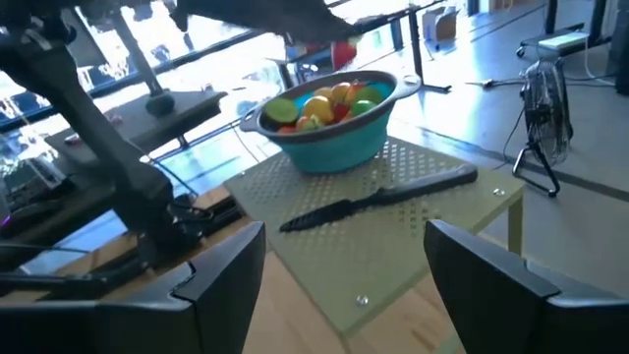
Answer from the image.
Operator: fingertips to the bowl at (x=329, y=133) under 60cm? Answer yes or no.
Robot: Yes
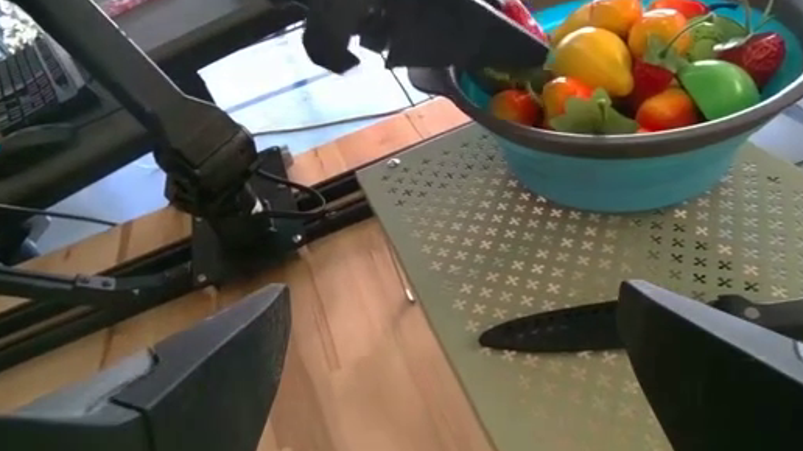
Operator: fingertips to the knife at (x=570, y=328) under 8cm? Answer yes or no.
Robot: No
